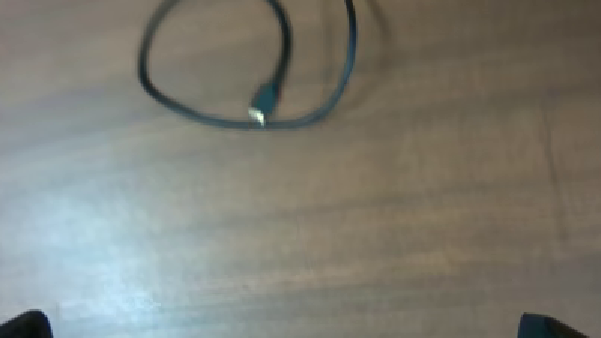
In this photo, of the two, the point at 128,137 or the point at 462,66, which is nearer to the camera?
the point at 462,66

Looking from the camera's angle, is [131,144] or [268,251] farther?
[131,144]

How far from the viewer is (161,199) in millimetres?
384

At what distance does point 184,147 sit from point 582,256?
29.0 cm

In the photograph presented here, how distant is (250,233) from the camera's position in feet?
1.18

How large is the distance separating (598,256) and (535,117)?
95mm

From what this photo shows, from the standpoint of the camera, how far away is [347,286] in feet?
1.09

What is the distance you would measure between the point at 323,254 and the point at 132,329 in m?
0.15

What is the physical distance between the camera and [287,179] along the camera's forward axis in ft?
1.19

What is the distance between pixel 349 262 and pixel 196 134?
0.519 feet

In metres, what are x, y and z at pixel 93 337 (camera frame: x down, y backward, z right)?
(0.128, -0.369, -0.158)

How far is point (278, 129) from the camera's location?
1.224 ft

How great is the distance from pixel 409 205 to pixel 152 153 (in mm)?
208

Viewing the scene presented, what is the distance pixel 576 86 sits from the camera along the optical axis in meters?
0.33

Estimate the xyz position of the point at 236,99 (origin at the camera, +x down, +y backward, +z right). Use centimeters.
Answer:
(-5.5, -38.9, -5.1)

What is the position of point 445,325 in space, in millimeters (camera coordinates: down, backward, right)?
(99, -312, 92)

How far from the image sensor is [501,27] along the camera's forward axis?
1.148ft

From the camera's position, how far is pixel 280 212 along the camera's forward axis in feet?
1.17

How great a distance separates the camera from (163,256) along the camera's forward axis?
371 millimetres

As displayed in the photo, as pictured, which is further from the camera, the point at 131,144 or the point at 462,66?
the point at 131,144

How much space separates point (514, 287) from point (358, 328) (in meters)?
0.10

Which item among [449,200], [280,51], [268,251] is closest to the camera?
[449,200]

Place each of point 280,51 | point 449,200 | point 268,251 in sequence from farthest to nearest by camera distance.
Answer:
point 280,51 > point 268,251 > point 449,200
